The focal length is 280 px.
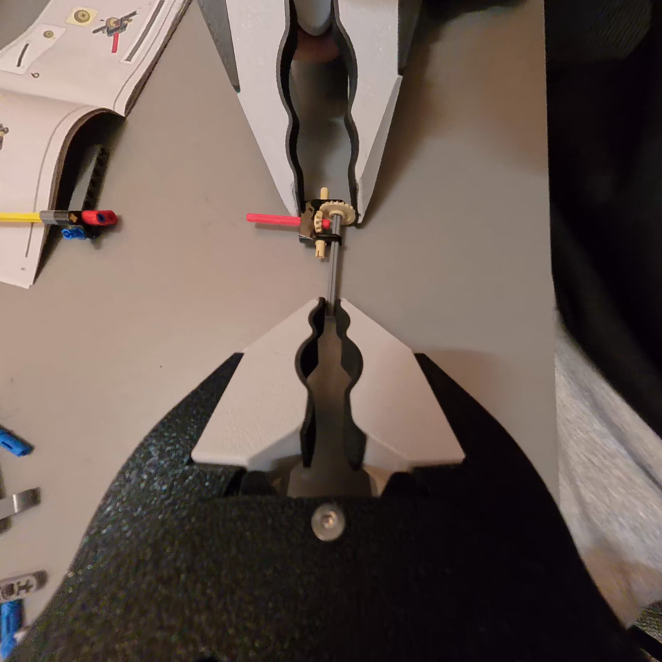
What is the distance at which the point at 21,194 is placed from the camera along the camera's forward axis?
0.514ft

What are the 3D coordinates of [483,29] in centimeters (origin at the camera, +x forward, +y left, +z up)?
(20.3, -11.2, 22.0)

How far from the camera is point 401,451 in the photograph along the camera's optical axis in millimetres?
66

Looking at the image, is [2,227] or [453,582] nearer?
[453,582]

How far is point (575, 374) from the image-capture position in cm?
19.5

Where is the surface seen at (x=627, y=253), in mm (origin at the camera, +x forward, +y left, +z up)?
(153, -163, 43)

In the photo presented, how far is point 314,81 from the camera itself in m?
0.193

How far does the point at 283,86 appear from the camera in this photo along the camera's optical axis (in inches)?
5.02

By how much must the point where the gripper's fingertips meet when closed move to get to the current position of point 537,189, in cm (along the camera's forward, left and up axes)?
(1.8, -12.6, 7.2)

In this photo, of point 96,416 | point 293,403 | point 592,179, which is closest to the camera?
point 293,403

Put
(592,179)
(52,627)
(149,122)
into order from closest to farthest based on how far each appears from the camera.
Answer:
(52,627) < (592,179) < (149,122)

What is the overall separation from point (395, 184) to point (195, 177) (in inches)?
4.95

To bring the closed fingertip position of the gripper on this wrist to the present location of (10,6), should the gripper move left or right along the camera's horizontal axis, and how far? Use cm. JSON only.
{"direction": "left", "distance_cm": 24.7}

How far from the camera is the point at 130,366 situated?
0.147 m

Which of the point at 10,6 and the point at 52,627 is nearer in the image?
the point at 52,627

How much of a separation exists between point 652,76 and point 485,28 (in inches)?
4.51

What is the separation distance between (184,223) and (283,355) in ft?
0.413

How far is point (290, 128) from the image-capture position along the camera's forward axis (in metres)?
0.132

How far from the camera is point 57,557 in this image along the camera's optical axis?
126 mm

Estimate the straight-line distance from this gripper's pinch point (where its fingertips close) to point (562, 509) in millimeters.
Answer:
185

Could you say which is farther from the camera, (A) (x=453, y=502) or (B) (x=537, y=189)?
(B) (x=537, y=189)

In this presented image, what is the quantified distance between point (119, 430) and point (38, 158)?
0.159 metres

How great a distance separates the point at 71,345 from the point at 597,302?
304mm

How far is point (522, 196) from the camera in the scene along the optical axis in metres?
0.169

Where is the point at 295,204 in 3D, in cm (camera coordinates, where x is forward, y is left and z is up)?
(15.2, 1.9, 6.9)

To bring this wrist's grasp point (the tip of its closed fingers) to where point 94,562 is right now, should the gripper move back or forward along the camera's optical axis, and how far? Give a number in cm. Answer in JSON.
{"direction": "back", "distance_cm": 10.5}

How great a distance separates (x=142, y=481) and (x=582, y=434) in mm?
259
